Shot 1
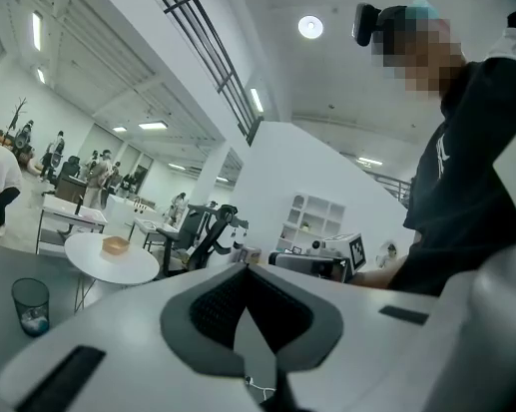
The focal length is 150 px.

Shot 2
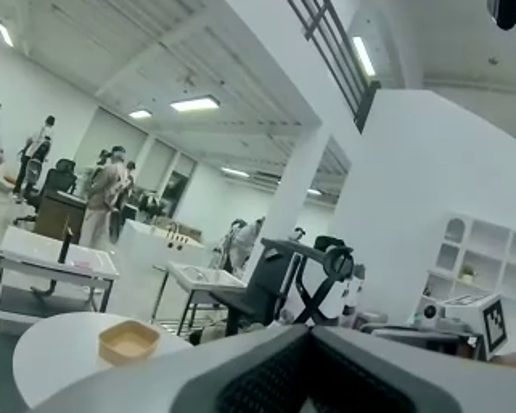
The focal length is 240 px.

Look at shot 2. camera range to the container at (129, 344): 0.60m
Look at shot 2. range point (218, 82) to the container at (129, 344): 3.22m
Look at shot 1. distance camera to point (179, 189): 5.59m
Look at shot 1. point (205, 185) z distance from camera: 2.55m
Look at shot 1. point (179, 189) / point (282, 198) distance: 4.54m
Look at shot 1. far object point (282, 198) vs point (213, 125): Point (282, 198)
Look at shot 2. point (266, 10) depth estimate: 1.60m
